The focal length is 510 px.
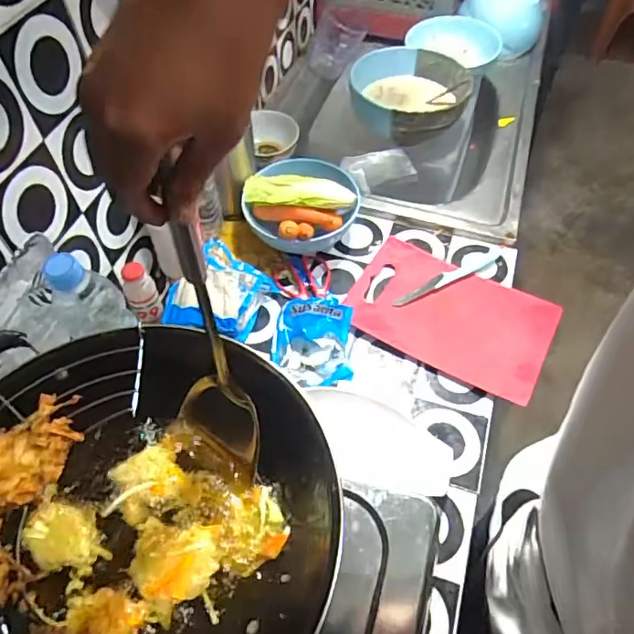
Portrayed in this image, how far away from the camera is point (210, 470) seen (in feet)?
1.459

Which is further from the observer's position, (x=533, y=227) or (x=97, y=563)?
(x=533, y=227)

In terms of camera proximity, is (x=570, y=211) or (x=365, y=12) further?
(x=570, y=211)

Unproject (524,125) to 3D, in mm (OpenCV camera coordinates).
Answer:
(373, -344, 925)

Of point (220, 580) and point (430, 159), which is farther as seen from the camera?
point (430, 159)

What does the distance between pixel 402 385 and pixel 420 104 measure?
1.731ft

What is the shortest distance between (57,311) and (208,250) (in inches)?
9.40

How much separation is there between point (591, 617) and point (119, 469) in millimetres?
367

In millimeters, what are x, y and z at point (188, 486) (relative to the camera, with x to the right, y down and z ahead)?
(-109, 144, 438)

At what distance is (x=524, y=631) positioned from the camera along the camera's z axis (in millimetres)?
428

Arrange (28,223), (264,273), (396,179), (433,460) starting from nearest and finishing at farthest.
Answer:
(28,223), (433,460), (264,273), (396,179)

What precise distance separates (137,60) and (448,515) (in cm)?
54.5

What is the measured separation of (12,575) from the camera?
13.13 inches

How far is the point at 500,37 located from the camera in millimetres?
1045

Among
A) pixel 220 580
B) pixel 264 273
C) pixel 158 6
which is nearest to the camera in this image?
pixel 158 6

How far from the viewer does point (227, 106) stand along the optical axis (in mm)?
241

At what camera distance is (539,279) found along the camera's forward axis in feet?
6.123

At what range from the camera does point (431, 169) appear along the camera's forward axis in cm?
89.8

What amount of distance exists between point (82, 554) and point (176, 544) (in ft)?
0.245

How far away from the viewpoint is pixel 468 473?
24.09 inches

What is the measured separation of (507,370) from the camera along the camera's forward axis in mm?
679

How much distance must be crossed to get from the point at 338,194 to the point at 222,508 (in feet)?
1.644

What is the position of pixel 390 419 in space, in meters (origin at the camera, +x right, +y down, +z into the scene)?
(0.093, 0.130, 0.651)
